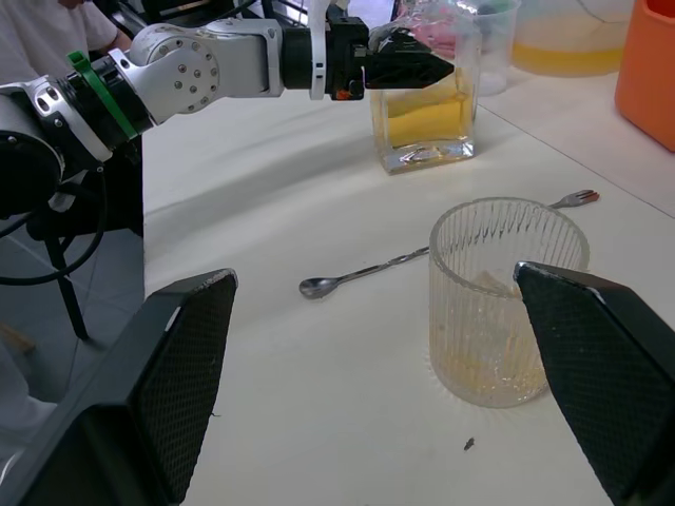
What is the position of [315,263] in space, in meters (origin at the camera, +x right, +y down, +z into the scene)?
(-0.018, 0.011, 0.326)

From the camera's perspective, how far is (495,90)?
0.493 metres

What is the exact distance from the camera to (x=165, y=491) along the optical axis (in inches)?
2.57

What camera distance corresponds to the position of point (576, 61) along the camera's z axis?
0.485 meters

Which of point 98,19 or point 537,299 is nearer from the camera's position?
point 537,299

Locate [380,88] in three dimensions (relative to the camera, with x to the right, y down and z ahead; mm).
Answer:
(35, -135, 350)

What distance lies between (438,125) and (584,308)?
329 millimetres

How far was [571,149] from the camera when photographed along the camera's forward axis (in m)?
0.395

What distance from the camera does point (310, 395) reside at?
243 millimetres

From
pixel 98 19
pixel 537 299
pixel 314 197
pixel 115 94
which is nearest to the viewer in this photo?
pixel 537 299

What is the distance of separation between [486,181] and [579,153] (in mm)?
96

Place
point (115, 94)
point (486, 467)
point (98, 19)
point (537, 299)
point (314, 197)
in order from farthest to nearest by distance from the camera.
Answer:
point (98, 19) → point (314, 197) → point (115, 94) → point (486, 467) → point (537, 299)

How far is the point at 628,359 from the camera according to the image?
0.065 m

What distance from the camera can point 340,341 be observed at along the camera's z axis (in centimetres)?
26.9

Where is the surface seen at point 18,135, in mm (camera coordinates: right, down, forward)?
(-208, -73, 267)

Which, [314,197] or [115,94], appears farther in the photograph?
[314,197]

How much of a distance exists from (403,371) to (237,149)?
1.100 feet

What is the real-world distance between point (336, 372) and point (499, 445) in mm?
96

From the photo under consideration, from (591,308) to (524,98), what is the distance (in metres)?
0.479

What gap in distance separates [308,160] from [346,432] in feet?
0.963

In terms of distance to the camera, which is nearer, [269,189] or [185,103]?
[185,103]

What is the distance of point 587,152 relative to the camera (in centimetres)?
38.6

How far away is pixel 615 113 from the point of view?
0.430 metres
